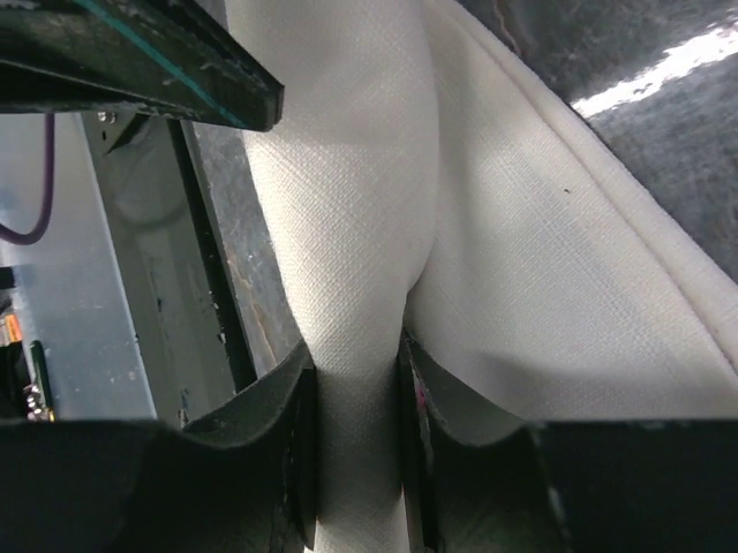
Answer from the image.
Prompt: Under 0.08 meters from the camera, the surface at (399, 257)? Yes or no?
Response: No.

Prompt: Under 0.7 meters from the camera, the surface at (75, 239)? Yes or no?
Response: Yes.

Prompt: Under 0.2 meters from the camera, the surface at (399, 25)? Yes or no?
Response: Yes.

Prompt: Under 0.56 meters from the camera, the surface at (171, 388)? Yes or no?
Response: Yes.

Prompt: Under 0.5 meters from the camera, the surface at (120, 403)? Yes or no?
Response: Yes.

